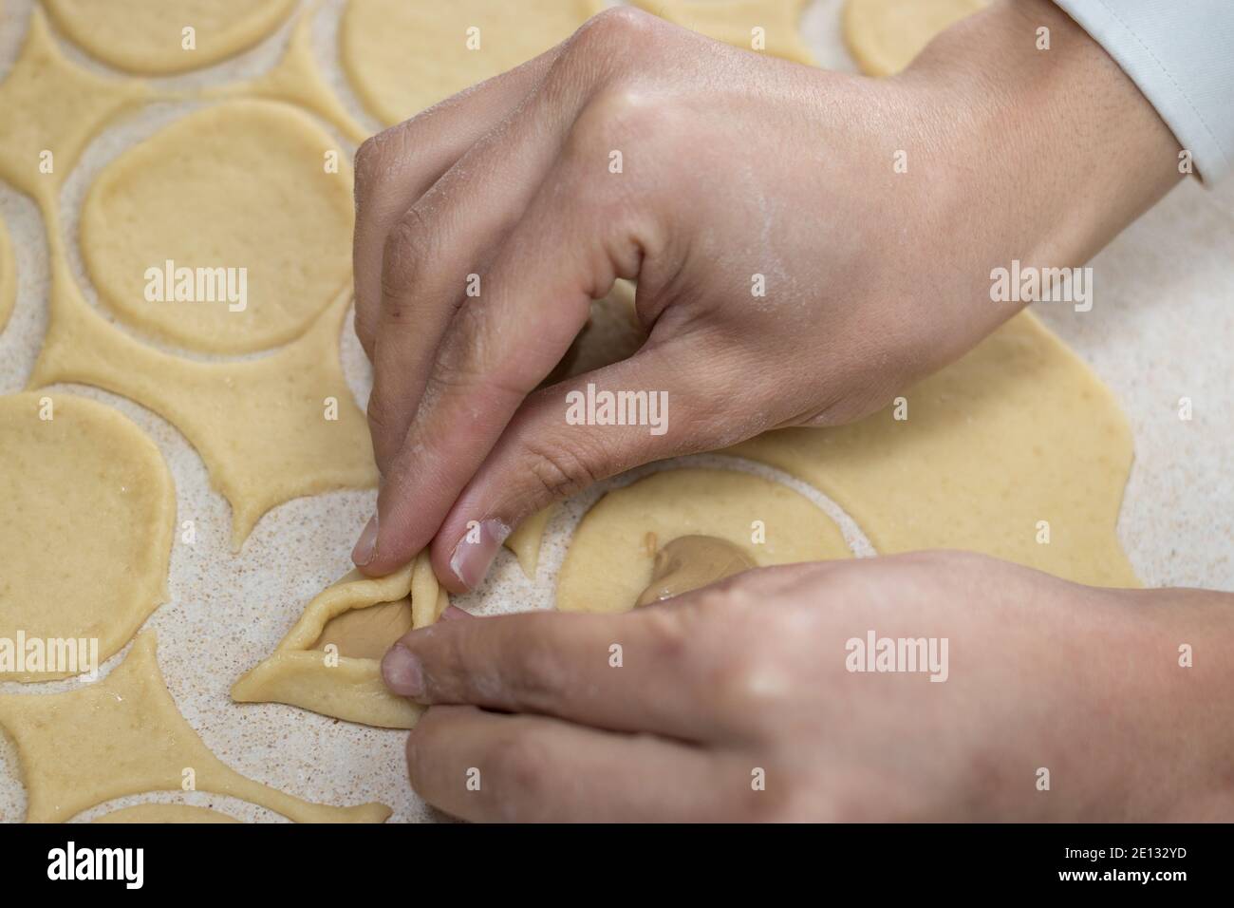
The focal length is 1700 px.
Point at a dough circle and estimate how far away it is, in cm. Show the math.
Pixel: (678, 514)
Endpoints: (567, 556), (815, 506)
Span in the image = sqrt((815 - 567)^2 + (556 - 506)^2) = 253 px
Actual span ≈ 5.9 cm
Distance = focal length * actual span / span in the image = 1700 * 5.9 / 253 = 39.6 cm
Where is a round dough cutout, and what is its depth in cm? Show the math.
Pixel: (222, 229)
Endpoints: (91, 275), (350, 181)
Span in the image = sqrt((350 - 91)^2 + (275 - 181)^2) = 276 px
Actual span ≈ 6.9 cm
Distance = focal length * actual span / span in the image = 1700 * 6.9 / 276 = 42.5 cm
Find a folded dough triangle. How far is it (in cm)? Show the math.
Pixel: (342, 671)
Endpoints: (238, 701), (436, 577)
Span in the image = sqrt((436 - 238)^2 + (701 - 577)^2) = 234 px
Actual span ≈ 5.0 cm
Distance = focal length * actual span / span in the image = 1700 * 5.0 / 234 = 36.3 cm
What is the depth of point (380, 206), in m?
0.37
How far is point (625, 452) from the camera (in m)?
0.37
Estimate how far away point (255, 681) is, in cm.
36.8
